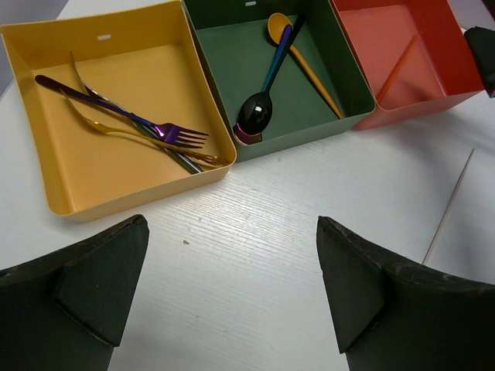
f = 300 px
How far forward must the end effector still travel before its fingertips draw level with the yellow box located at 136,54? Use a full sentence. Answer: Ignoring sideways offset, the yellow box located at 136,54 is ahead of the fingertips along the tool axis by 28.8 cm.
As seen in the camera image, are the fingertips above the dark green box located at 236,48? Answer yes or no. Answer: No.
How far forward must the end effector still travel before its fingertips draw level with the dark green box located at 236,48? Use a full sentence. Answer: Ignoring sideways offset, the dark green box located at 236,48 is ahead of the fingertips along the tool axis by 32.4 cm.
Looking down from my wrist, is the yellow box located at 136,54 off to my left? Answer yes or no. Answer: yes
